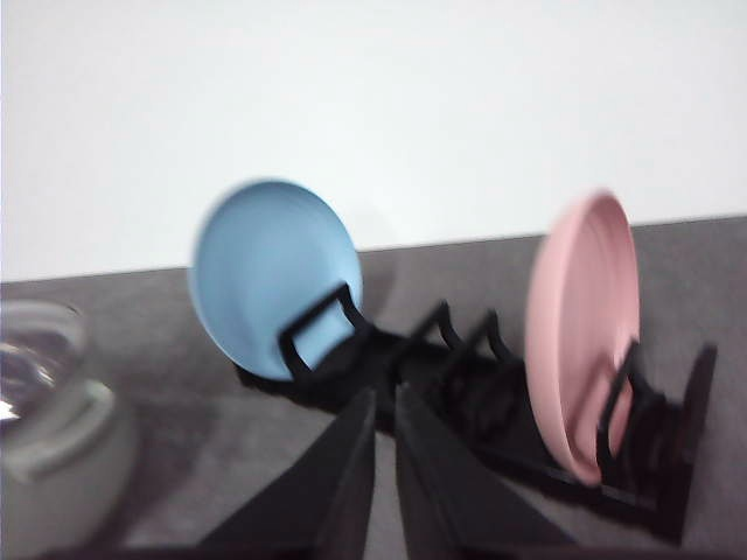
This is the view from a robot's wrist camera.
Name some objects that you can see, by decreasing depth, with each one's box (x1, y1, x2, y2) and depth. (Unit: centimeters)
blue plate: [189, 181, 363, 380]; 53.7 cm
black dish rack: [236, 284, 717, 542]; 48.4 cm
pink plate: [525, 191, 640, 485]; 41.5 cm
gray pot: [0, 300, 137, 559]; 32.9 cm

